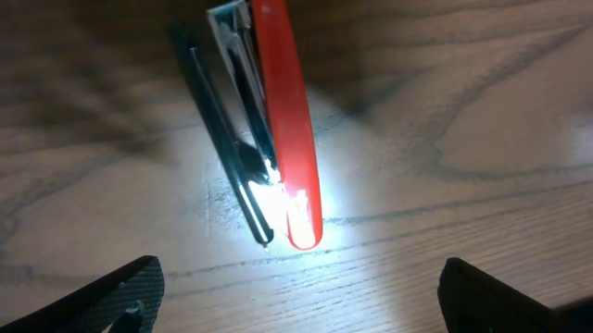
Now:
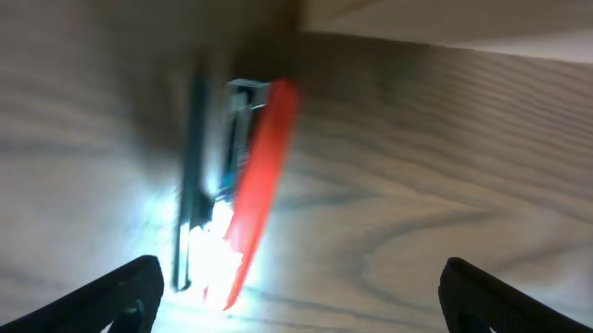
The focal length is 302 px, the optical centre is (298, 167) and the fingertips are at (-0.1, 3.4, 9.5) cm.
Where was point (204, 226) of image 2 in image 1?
[262, 176]
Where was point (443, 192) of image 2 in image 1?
[506, 30]
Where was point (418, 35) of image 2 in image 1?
out of view
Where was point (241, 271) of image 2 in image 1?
[312, 206]
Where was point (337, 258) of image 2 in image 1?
[410, 155]
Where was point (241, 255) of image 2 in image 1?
[303, 191]
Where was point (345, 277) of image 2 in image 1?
[426, 172]
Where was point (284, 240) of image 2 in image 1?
[348, 156]
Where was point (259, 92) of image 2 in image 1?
[241, 9]
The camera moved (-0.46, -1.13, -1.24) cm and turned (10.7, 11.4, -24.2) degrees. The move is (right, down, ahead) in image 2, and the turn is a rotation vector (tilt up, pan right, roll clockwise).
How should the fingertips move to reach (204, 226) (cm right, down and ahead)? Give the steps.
Same point in image 1: (262, 176)
Lens distortion: small
Corrected for the turn = (262, 176) rotated by (-10.7, -11.4, 24.2) degrees = (186, 204)
Parallax in y = 204 - 226 = -22 px
Pixels from centre = 204 - 167 = 37 px
Depth = (focal length * move down - pixels from centre * move ahead) / parallax = (302 * (-1.13) - 37 * (-1.24)) / (-22) = (-341.26 - (-45.88)) / (-22) = -295.38 / (-22) = 13.4 cm
Right of the camera = (x - centre x) * depth / focal length = (204 - 298) * 13.4 / 302 = -4.2 cm
Down from the camera = (y - centre y) * depth / focal length = (226 - 167) * 13.4 / 302 = 2.6 cm
From the fingertips = (right, down, depth) - fingertips = (-4.2, 2.6, 13.4) - (-0.1, 3.4, 9.5) = (-4.1, -0.8, 3.9) cm
Would closing now pinch that exact spot? no
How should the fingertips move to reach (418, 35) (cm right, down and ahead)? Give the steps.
Same point in image 1: out of view, so can't triangulate
Estimated depth ~ 13.2 cm
Right of the camera = (x - centre x) * depth / focal length = (418 - 298) * 13.2 / 302 = 5.2 cm
Down from the camera = (y - centre y) * depth / focal length = (35 - 167) * 13.2 / 302 = -5.8 cm
From the fingertips = (right, down, depth) - fingertips = (5.2, -5.8, 13.2) - (-0.1, 3.4, 9.5) = (5.3, -9.2, 3.7) cm
Would closing now pinch that exact spot? no
